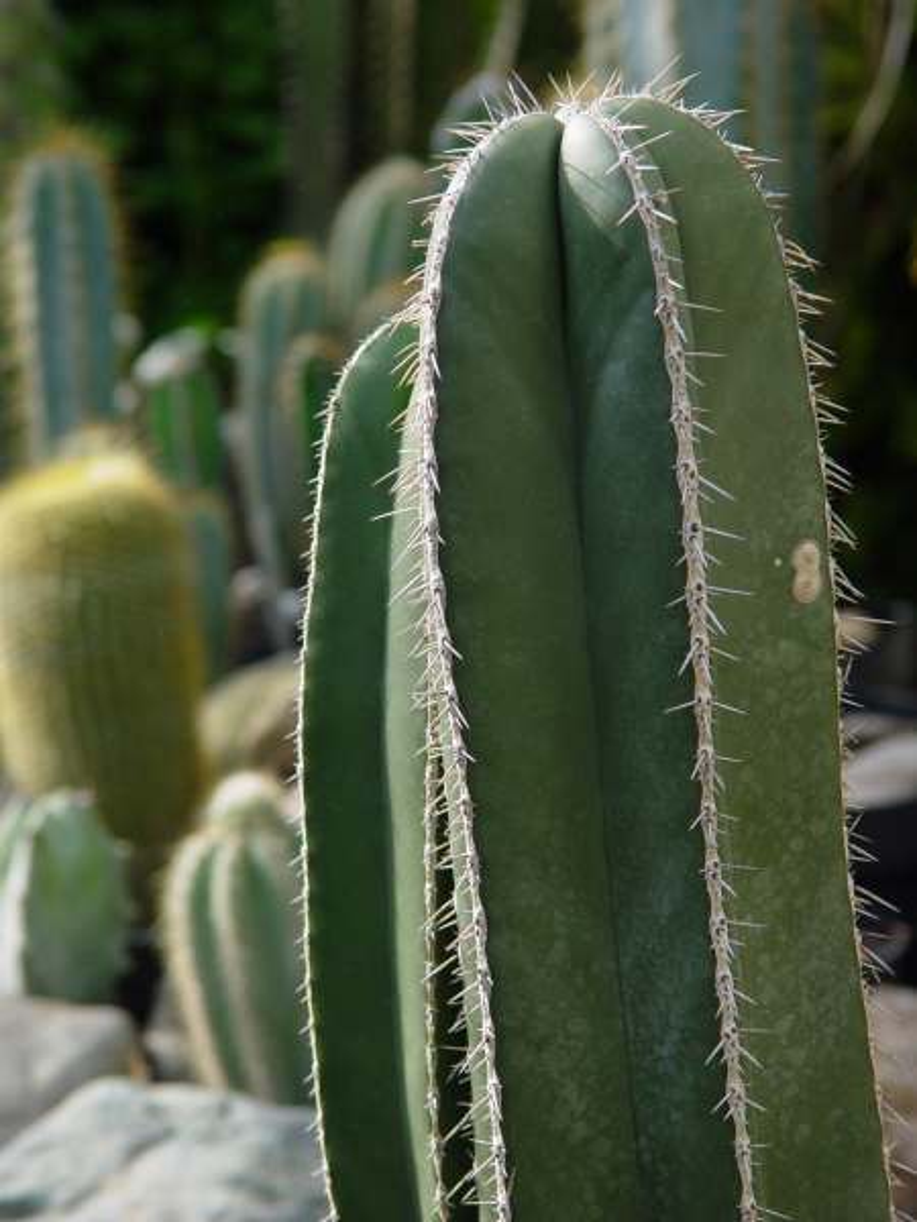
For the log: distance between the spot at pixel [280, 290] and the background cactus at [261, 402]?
Somewhere around 8.1 cm.
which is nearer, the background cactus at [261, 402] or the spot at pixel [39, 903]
The spot at pixel [39, 903] is closer.
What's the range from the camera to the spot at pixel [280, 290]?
Close to 184.0 cm.
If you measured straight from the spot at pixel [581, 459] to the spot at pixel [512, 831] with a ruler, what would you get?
Roughly 9.6 cm in a straight line.
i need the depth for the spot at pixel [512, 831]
68.5 cm or so.
